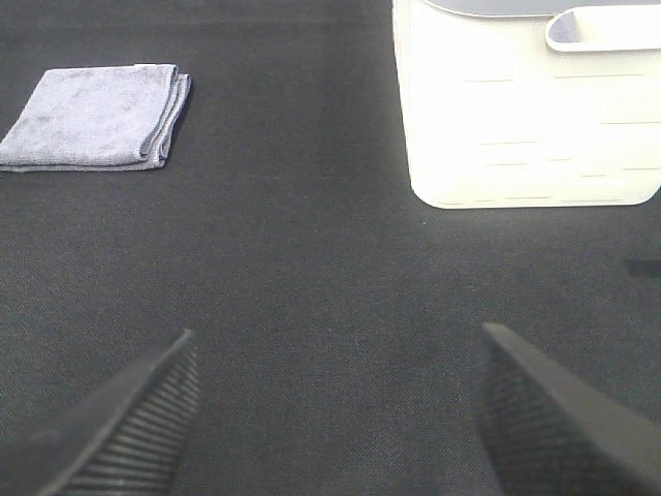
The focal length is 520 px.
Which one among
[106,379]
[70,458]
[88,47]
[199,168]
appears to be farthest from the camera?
[88,47]

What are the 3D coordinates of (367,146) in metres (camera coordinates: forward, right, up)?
(0.525, 0.037, 0.085)

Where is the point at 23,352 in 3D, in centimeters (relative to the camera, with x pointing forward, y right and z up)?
(39.0, -23.0, -9.2)

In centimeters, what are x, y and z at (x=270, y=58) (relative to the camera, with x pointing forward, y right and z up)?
(62.9, -7.4, 20.8)

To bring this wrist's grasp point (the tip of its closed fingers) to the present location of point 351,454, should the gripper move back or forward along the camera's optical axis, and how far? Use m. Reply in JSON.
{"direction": "forward", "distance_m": 0.217}

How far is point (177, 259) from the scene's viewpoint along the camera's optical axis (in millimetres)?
441

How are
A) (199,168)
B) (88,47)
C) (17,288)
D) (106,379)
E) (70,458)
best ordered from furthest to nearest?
(88,47), (199,168), (17,288), (106,379), (70,458)

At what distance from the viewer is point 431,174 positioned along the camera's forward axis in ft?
1.433

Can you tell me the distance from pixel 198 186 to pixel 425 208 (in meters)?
0.215

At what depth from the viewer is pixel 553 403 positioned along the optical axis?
0.084 metres

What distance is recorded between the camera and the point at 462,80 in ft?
1.144

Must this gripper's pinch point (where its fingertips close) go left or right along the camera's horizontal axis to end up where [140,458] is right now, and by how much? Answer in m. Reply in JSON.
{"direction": "left", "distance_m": 0.032}

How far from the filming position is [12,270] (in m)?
0.439

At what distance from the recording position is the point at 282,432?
0.347 m

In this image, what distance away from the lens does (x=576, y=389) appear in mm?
88

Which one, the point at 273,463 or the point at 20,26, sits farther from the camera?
the point at 20,26

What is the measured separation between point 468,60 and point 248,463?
0.972ft

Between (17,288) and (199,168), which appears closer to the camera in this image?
(17,288)

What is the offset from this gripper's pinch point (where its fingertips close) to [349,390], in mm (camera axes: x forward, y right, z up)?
(243, 13, -81)

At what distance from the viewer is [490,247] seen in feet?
1.440

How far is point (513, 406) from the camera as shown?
98 mm

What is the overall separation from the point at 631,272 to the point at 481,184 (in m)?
0.136

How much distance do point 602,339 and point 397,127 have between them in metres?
0.277

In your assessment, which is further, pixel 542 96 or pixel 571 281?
pixel 571 281

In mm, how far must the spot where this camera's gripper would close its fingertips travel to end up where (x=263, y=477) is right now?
248

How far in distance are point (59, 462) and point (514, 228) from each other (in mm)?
431

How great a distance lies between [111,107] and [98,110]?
0.013 metres
